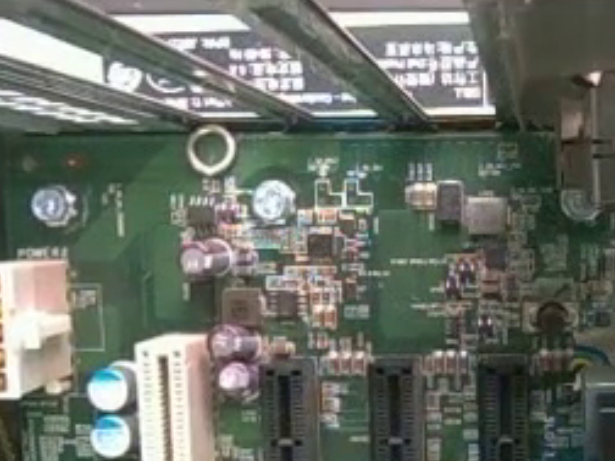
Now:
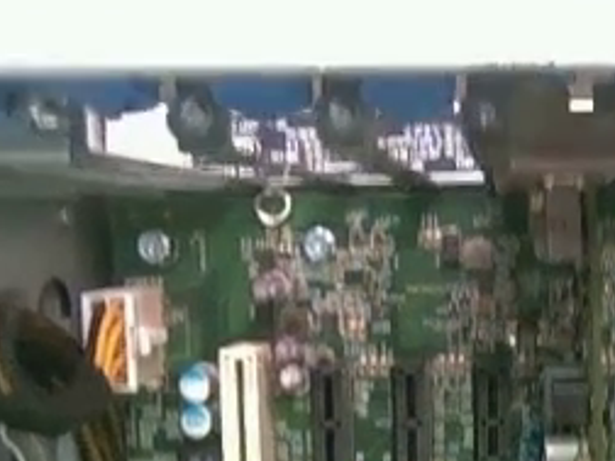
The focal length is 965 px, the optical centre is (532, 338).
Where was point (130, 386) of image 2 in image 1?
[12, 391]
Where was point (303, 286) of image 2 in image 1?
[253, 258]
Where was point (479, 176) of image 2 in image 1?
[488, 108]
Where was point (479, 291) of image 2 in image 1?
[487, 264]
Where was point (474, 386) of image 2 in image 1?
[481, 390]
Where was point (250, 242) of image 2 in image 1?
[182, 199]
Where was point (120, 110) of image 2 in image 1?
out of view
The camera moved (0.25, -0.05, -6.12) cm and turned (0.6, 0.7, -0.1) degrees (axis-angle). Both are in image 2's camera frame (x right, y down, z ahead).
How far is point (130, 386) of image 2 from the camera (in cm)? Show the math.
Same point in image 1: (12, 391)
Lens distortion: small
Without the rotation = (12, 391) rotated by (-0.6, -0.7, 0.1) degrees = (-4, 401)
Parallax in x = -4 - 130 = -134 px
Pixels from centre = -4 - 532 = -536 px
Depth = (focal length × move right - pixels from centre × move ahead) / parallax = (965 × 0.25 - (-536) × (-6.12)) / (-134) = (241.25 - 3280.32) / (-134) = -3039.07 / (-134) = 22.7 cm
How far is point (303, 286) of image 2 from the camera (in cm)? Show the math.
Same point in image 1: (253, 258)
Lens distortion: small
Without the rotation = (253, 258) rotated by (-0.6, -0.7, 0.1) degrees = (241, 267)
Parallax in x = 241 - 303 = -62 px
Pixels from centre = 241 - 532 = -291 px
Depth = (focal length × move right - pixels from centre × move ahead) / parallax = (965 × 0.25 - (-291) × (-6.12)) / (-62) = (241.25 - 1780.92) / (-62) = -1539.67 / (-62) = 24.8 cm
